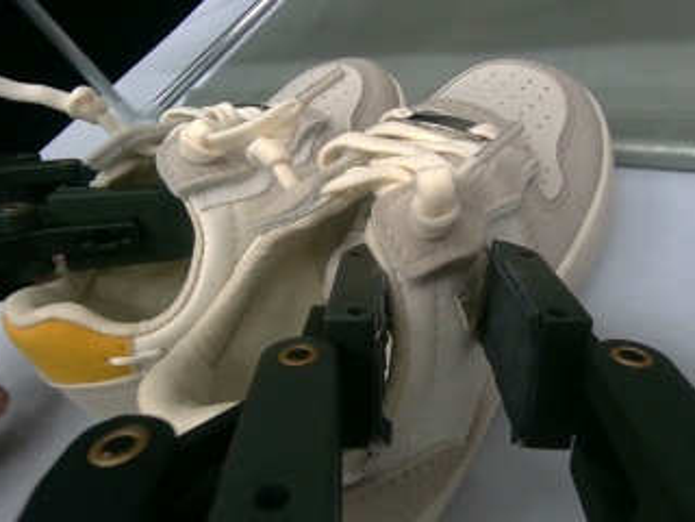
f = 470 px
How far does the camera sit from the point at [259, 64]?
0.355 meters
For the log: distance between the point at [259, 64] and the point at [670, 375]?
0.353 meters
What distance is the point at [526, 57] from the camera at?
0.229 meters
